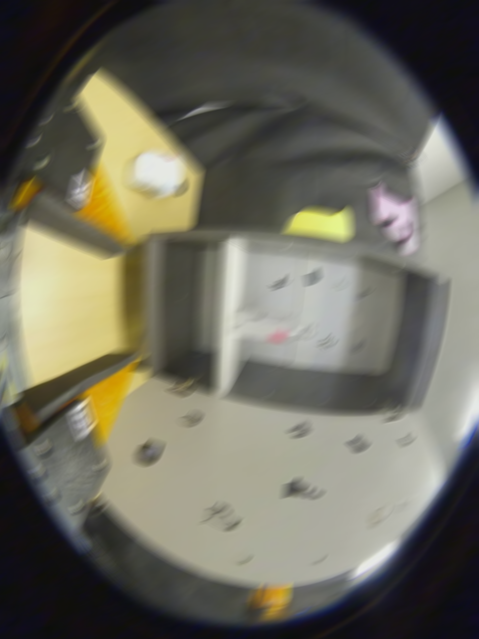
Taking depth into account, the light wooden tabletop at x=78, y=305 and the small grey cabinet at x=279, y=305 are 0.664 m apart.
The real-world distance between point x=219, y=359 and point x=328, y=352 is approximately 0.450 m.
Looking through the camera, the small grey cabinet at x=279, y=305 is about 0.686 m away.
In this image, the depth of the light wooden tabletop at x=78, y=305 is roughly 0.369 m.
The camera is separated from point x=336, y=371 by 0.663 m.
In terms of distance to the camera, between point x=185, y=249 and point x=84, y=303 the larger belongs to point x=185, y=249.
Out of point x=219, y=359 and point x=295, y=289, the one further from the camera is point x=295, y=289.
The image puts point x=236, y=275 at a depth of 0.480 m.
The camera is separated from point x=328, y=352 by 0.671 m.
